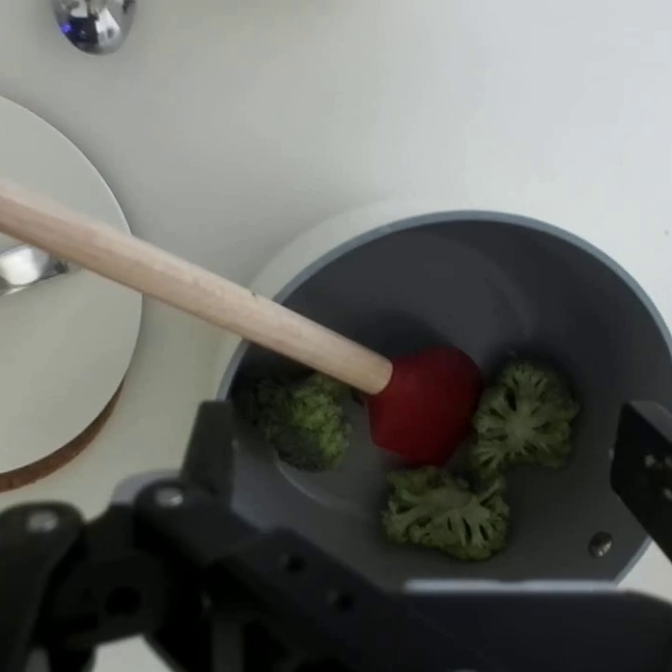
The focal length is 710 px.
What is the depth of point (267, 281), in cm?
31.5
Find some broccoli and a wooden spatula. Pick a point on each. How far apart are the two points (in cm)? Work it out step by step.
Broccoli: pixel (444, 518), depth ~ 38.4 cm
Wooden spatula: pixel (419, 387), depth ~ 33.7 cm
Difference in the image plane ~ 7.6 cm
Depth difference = 38.4 - 33.7 = 4.7 cm
Total distance = sqrt(difference in the image plane**2 + depth difference**2) = sqrt(7.6**2 + 4.7**2) = 8.9 cm
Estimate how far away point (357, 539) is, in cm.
39.8
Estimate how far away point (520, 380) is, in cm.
38.3
